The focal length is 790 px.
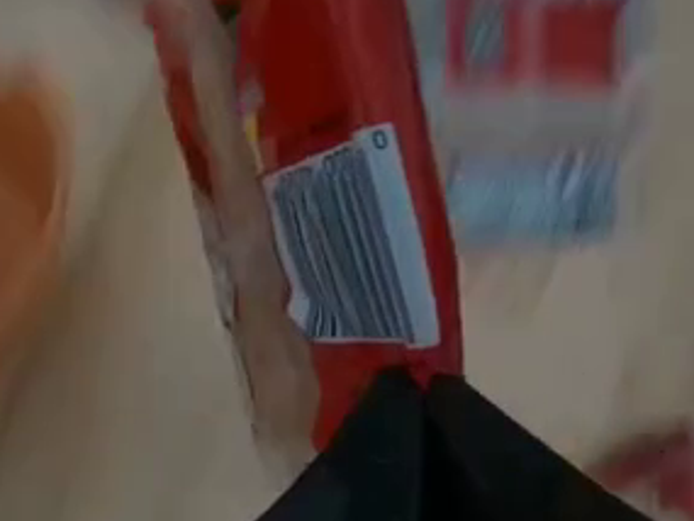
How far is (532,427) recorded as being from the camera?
1.155 feet

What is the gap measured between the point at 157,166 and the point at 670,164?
0.782 feet

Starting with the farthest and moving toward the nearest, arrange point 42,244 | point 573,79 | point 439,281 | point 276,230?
point 573,79, point 42,244, point 276,230, point 439,281

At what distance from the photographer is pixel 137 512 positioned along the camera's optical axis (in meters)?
0.30

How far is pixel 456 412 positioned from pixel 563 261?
0.29 meters

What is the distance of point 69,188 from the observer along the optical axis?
30.7 cm

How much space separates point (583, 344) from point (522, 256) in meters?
0.05

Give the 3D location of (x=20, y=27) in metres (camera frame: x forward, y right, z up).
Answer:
(0.315, -0.130, 0.093)

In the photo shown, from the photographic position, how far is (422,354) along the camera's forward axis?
10.8 centimetres

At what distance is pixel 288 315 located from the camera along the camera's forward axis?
0.13 m

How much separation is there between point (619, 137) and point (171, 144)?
0.663ft

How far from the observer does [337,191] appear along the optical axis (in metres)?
0.12

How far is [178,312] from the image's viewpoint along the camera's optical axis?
0.32 metres

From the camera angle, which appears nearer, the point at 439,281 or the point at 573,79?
the point at 439,281

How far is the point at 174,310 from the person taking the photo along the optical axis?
319 mm

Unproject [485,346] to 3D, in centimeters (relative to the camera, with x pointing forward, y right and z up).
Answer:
(35.3, 6.2, -3.9)

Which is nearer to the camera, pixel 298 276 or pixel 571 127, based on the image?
pixel 298 276

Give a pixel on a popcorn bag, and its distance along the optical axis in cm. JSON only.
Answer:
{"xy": [312, 195], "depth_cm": 12.2}
